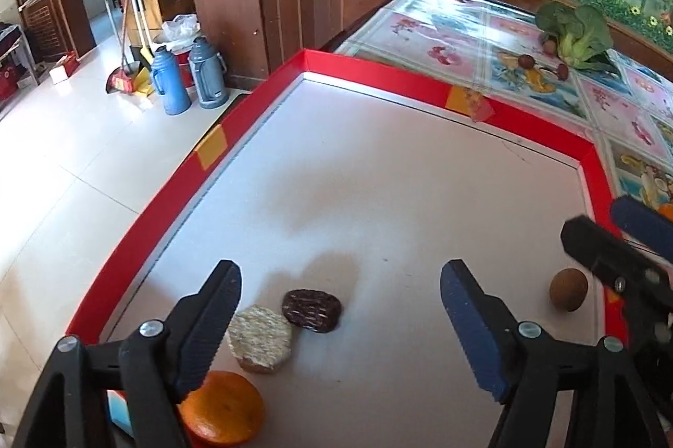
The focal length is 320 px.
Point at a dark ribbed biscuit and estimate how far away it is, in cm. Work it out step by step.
Location: (312, 310)
Opposite edges: (281, 300), (340, 318)
Apparent size = √((340 - 281)² + (318 - 300)²) = 62 px
Real size ≈ 2.6 cm
Distance from the camera = focal length × real size / apparent size = 320 × 2.6 / 62 = 13.4 cm
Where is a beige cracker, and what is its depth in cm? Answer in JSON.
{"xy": [260, 339], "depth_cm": 11.4}
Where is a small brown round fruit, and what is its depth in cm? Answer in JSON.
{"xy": [570, 290], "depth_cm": 13.0}
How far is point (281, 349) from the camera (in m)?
0.11
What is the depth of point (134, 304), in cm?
13.2
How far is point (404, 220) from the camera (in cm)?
17.7
